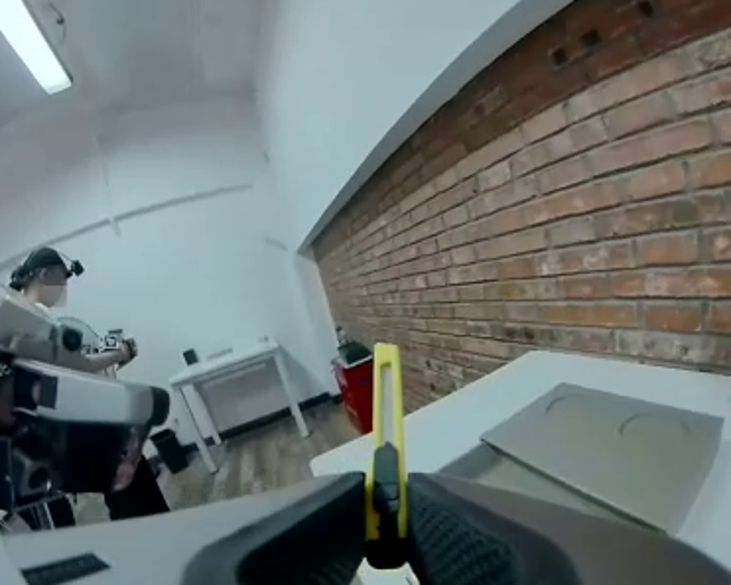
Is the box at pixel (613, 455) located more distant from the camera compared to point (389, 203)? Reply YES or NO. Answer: NO
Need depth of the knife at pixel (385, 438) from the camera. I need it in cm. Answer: Approximately 11.0 centimetres
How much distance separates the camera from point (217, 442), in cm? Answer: Approximately 224.2 centimetres
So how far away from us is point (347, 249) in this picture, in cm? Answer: Approximately 178.6 centimetres
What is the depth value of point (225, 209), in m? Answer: Approximately 2.377 metres
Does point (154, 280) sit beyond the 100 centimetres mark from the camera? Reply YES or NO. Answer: YES
